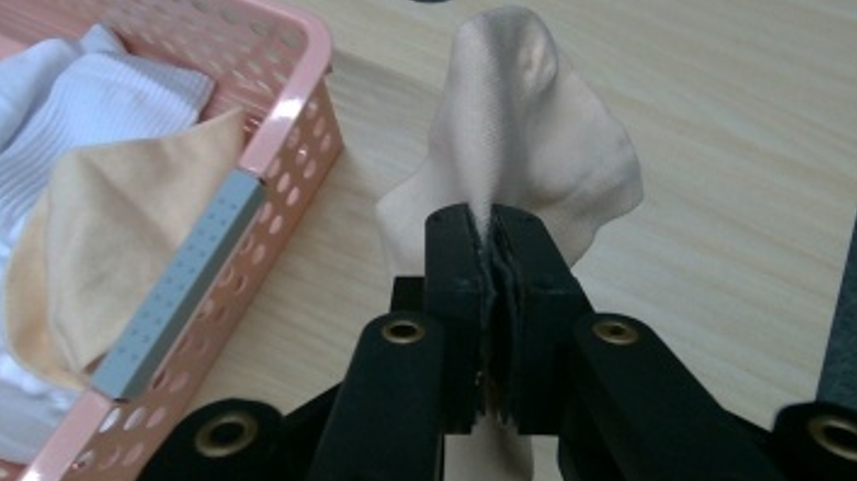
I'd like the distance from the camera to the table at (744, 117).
26.9 cm.
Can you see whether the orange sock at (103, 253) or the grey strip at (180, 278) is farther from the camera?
The orange sock.
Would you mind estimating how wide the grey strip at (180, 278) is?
1.3 cm.
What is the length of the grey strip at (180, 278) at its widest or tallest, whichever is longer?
7.9 cm.
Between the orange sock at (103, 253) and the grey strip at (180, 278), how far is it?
5.7 cm.
